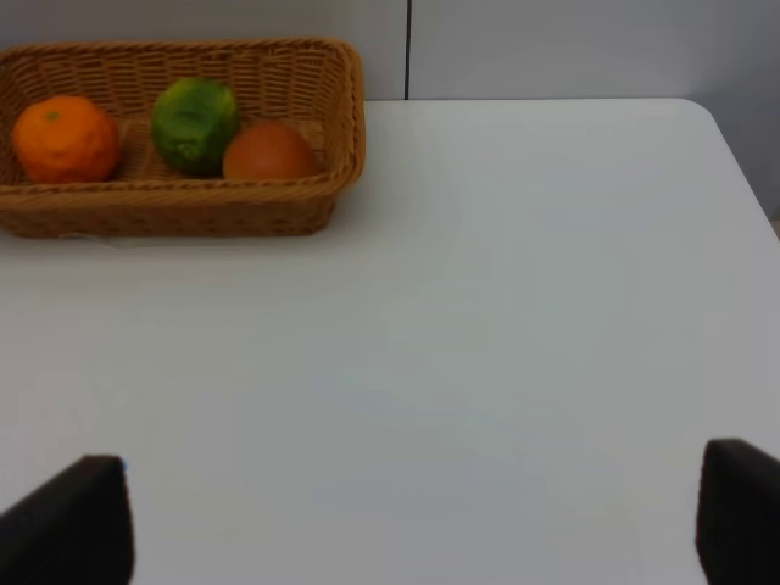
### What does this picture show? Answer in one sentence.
A brown wicker basket holding three round, fruit-like items sits at the back left of a mostly empty white table.

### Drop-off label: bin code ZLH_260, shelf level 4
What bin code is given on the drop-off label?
ZLH_260

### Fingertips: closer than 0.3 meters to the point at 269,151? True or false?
False

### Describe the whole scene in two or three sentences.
A white tabletop fills most of the view, with a woven brown basket at the upper left holding an orange item, a green item and a reddish-brown item. The rest of the table is bare, and a grey panelled surface stands behind it. Dark, blurry gripper tips show at the lower left and lower right edges.

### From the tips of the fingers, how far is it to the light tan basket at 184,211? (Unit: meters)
0.434 meters

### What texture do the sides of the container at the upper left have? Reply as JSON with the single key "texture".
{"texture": "woven"}

